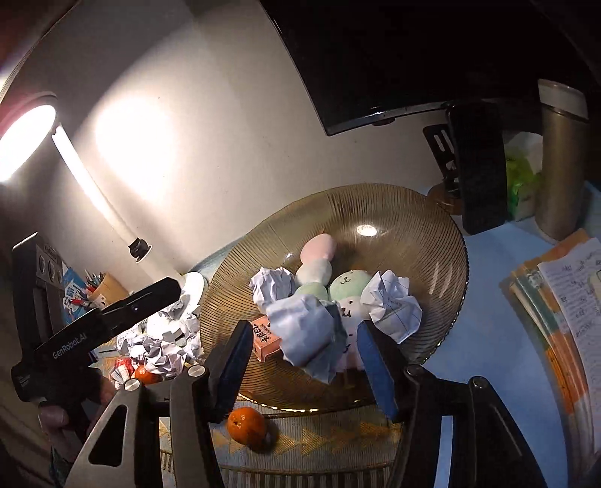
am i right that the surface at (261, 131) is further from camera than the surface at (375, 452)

Yep.

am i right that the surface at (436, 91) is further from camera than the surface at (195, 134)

Nope.

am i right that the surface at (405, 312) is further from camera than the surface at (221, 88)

Nope.

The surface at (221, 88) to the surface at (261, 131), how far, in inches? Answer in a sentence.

The surface at (261, 131) lies at a distance from the surface at (221, 88) of about 3.6in.

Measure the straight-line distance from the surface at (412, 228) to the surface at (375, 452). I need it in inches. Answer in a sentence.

Going straight from the surface at (412, 228) to the surface at (375, 452) covers 8.8in.

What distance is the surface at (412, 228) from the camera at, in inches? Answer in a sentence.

Along the camera's viewing axis, the surface at (412, 228) is 9.1in out.

